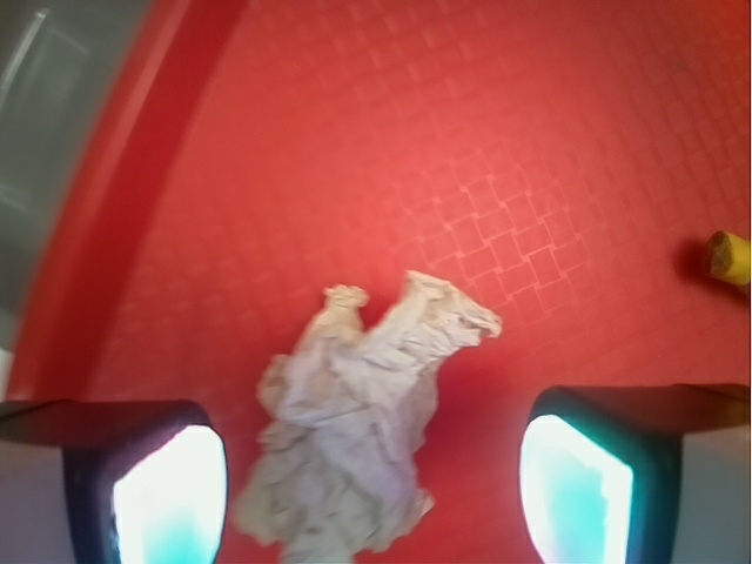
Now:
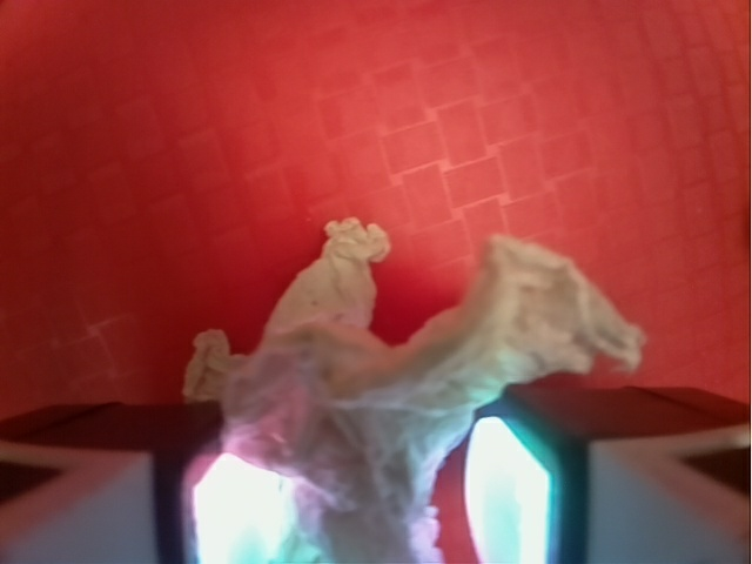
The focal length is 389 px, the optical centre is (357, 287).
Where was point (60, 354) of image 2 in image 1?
[231, 388]
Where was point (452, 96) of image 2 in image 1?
[460, 213]
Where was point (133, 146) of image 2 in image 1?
[277, 259]
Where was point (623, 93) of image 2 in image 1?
[568, 194]
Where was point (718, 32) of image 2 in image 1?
[637, 137]
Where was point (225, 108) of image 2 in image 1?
[329, 234]
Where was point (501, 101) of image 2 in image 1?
[489, 212]
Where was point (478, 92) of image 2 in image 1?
[475, 208]
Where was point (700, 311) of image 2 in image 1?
[653, 327]
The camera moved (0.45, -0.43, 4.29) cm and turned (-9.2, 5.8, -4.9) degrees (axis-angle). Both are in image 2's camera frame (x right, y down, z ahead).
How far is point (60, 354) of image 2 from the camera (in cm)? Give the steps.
Same point in image 1: (231, 388)
Lens distortion: too large to triangulate
Depth: about 6.7 cm
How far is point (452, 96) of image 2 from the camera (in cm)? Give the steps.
Same point in image 1: (460, 213)
Lens distortion: small
Without the rotation = (460, 213) rotated by (9.2, -5.8, 4.9) degrees = (431, 156)
Shift in y = 156 - 96 = 60 px
Pixels from centre = 156 - 287 = -131 px
Depth = (focal length * move down - pixels from centre * move ahead) / shift = (389 * (-0.43) - (-131) * 4.29) / 60 = (-167.27 - (-561.99)) / 60 = 394.72 / 60 = 6.6 cm
